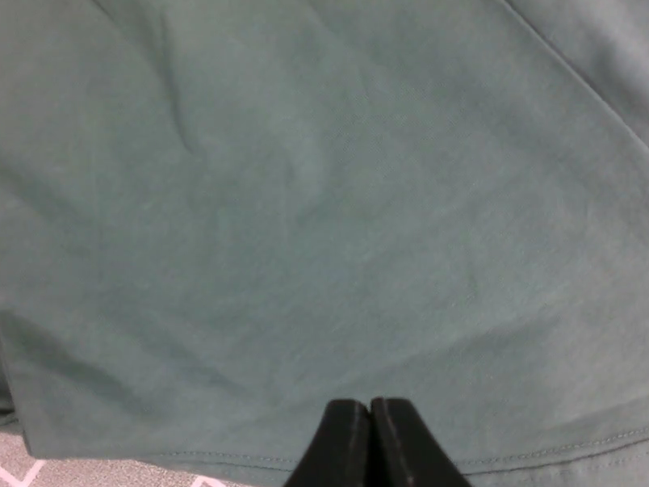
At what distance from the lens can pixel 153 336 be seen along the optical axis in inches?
9.41

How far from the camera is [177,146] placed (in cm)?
24.9

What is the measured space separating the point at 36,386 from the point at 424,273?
0.127 metres

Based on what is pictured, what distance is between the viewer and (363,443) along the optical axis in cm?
9.7

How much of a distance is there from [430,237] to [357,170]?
0.033 m

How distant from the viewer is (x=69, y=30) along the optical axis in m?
0.257

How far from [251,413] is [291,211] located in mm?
67

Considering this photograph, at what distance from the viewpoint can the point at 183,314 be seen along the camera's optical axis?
24.1cm

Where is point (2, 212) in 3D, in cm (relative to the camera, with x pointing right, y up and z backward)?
(-10.7, 1.0, -24.9)

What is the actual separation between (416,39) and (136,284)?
4.83 inches

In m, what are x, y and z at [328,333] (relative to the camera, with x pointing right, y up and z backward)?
(0.001, -0.029, -0.239)

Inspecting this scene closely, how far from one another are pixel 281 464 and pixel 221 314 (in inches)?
2.05

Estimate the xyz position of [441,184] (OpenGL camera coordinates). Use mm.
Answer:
(38, 19, -239)

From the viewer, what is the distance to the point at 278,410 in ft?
0.774

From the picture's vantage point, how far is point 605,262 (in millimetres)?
232

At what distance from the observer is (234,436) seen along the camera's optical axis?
0.235m

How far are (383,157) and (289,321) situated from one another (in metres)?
0.062

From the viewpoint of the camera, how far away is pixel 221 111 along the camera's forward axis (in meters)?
0.248
